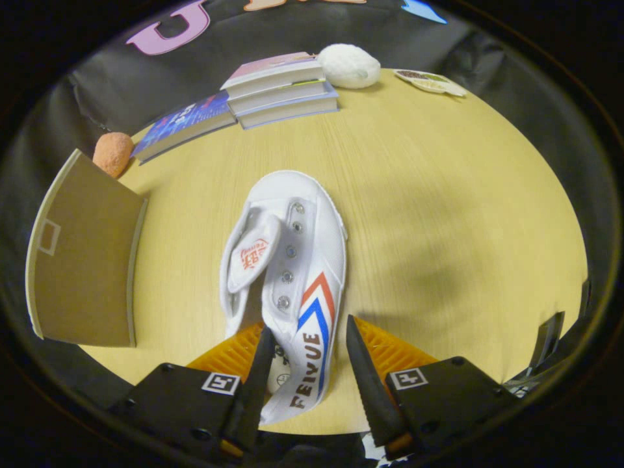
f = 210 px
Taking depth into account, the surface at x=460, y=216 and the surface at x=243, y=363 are 9.8 in apart.
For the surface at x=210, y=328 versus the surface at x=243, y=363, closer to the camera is the surface at x=243, y=363.
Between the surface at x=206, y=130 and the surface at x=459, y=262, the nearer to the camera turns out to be the surface at x=459, y=262.
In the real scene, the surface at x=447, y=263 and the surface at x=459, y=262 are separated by 0.6 in, point to point.
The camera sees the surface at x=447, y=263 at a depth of 7.0 in.
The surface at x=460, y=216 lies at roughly 7.7 in from the camera.
